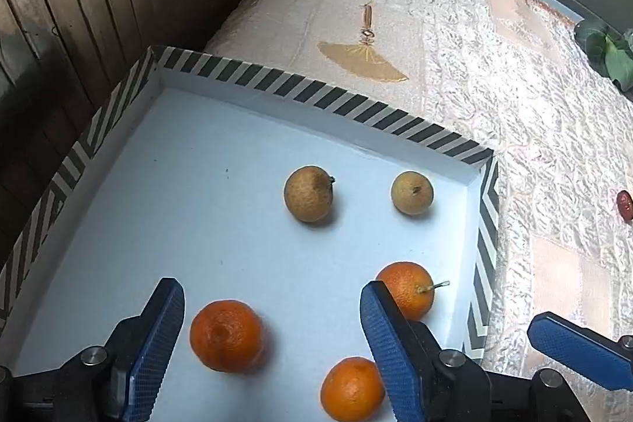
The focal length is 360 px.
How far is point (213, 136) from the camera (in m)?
0.216
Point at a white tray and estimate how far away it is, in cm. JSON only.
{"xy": [211, 66], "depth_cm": 20.6}
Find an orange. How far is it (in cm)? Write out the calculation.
Location: (226, 336)
Edges: (189, 336), (265, 336)
Size in the image = 265 - 189 = 76 px
Actual size: about 3.3 cm
Depth = focal length * actual size / size in the image = 360 * 3.3 / 76 = 15.6 cm
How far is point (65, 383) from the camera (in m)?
0.063
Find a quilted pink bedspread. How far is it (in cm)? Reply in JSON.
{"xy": [568, 113], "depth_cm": 25.7}
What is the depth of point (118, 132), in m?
0.203
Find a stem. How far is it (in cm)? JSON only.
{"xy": [433, 287], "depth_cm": 15.6}
